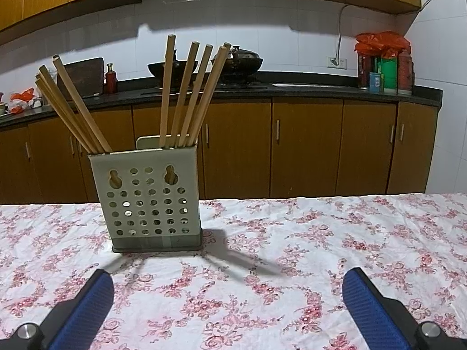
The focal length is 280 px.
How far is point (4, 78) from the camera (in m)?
1.768
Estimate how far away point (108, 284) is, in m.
0.104
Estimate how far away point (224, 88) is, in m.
1.476
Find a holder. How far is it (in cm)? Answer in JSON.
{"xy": [151, 213], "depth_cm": 35.0}
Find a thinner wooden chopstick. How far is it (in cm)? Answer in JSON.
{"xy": [221, 56], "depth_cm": 24.4}
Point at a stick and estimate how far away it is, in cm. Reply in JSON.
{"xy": [95, 133], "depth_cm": 28.9}
